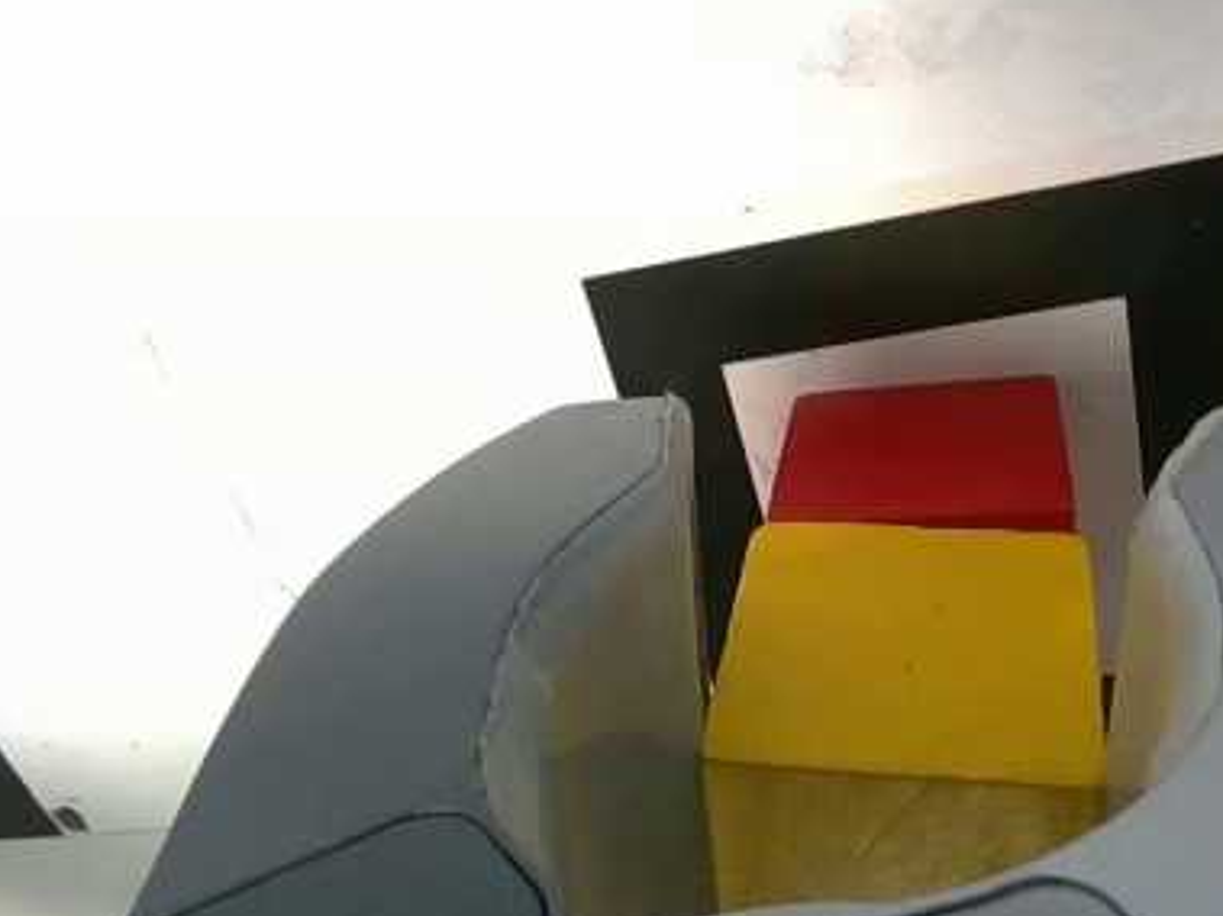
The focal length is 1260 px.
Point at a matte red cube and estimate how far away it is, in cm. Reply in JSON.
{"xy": [963, 453], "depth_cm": 17.4}
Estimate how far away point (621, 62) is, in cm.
17.7
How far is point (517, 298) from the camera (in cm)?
20.0
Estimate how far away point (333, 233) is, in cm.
20.0
